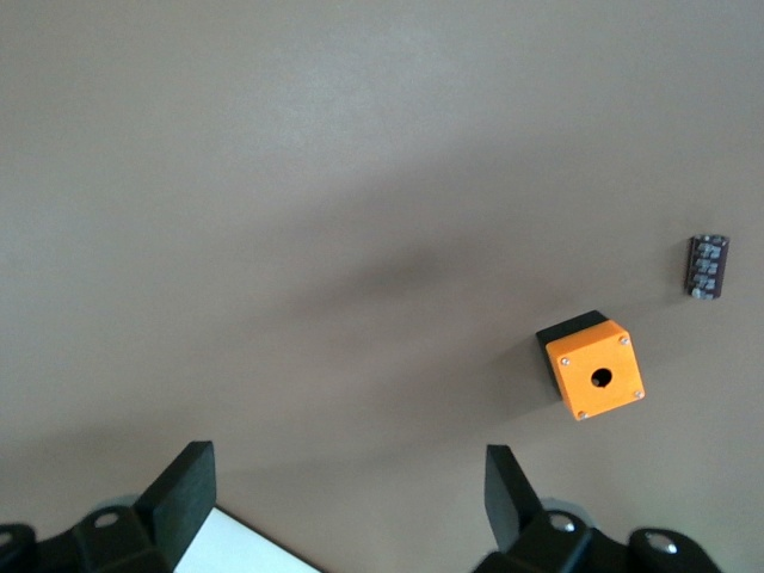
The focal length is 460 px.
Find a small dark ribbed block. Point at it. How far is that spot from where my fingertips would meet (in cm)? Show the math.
Where the fingertips would meet: pixel (354, 456), depth ~ 16.4 cm
Small dark ribbed block: pixel (706, 267), depth ~ 46.2 cm
Forward = object depth - fingertip depth = 46.2 - 16.4 = 29.8 cm
Right of the fingertips ~ 33.5 cm
Down from the fingertips ~ -8.0 cm
Distance = sqrt(forward**2 + right**2 + down**2) = sqrt(29.8**2 + 33.5**2 + (-8.0)**2) = 45.5 cm
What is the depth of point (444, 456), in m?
0.552
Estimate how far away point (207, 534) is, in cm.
53.1
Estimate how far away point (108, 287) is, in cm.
47.6
